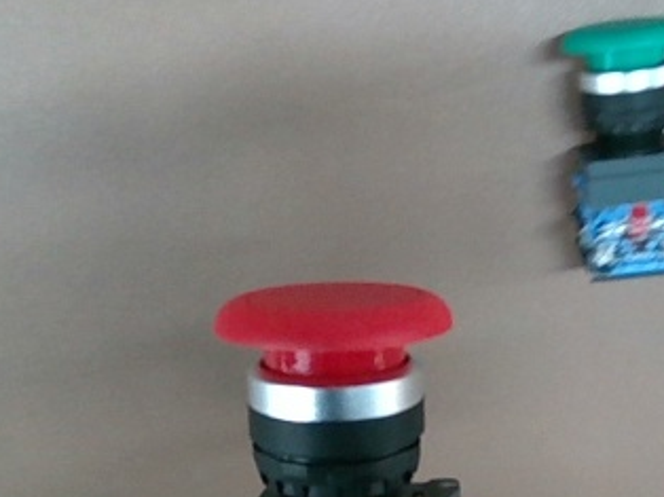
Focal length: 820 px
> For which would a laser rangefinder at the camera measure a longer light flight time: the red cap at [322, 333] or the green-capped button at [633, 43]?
the green-capped button
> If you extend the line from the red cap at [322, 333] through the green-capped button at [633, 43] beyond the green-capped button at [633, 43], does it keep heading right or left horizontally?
right
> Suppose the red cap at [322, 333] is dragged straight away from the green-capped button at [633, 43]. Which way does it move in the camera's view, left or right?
left
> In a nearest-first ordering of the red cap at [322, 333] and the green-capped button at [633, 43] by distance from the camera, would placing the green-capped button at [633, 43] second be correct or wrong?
correct
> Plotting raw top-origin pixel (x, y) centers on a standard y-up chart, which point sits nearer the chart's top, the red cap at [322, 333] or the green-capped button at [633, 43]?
the red cap
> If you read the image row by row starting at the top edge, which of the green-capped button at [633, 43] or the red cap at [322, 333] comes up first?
the green-capped button
